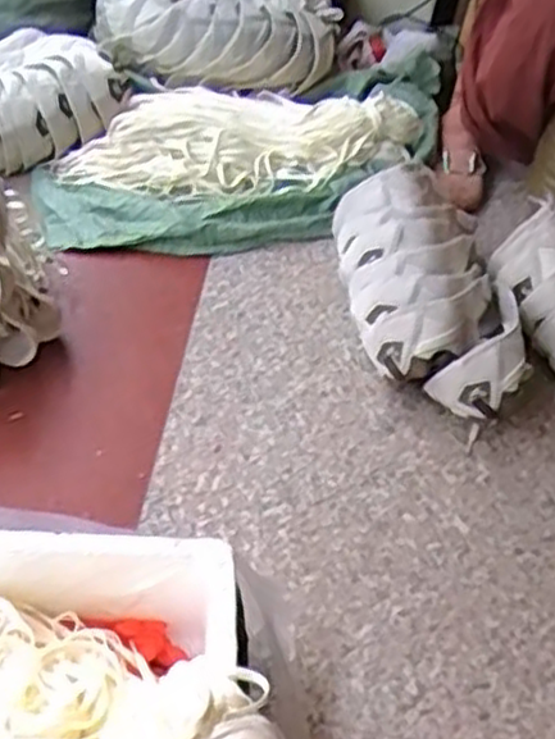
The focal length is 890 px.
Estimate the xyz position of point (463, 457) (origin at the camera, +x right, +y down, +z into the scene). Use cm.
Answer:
(22.2, 10.5, 108.2)

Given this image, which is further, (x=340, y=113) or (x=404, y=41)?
(x=404, y=41)

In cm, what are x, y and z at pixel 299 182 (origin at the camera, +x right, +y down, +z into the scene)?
(3.3, -28.7, 135.3)

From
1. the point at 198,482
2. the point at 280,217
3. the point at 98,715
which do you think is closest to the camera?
the point at 98,715

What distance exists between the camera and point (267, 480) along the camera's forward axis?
103.3 cm

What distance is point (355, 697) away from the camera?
87.1 centimetres

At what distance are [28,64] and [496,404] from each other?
874 mm

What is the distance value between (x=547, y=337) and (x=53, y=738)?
751 millimetres

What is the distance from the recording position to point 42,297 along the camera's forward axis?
1.151m

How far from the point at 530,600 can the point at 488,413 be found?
215mm

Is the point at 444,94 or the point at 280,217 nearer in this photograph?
the point at 280,217

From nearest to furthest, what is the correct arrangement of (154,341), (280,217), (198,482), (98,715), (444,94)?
(98,715)
(198,482)
(154,341)
(280,217)
(444,94)

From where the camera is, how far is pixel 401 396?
112.5cm

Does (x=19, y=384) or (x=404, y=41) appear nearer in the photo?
(x=19, y=384)

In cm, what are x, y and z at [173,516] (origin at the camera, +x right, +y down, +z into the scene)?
(-11.5, 16.2, 98.7)

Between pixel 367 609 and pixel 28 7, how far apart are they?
1236 mm

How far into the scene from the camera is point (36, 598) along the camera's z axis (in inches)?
31.81

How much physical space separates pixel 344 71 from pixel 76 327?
0.702 metres

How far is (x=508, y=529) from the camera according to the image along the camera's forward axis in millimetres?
1026

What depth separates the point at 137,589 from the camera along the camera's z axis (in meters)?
0.794

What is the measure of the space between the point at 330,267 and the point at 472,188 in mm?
287

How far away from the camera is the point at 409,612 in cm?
94.0

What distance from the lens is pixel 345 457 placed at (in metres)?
1.061
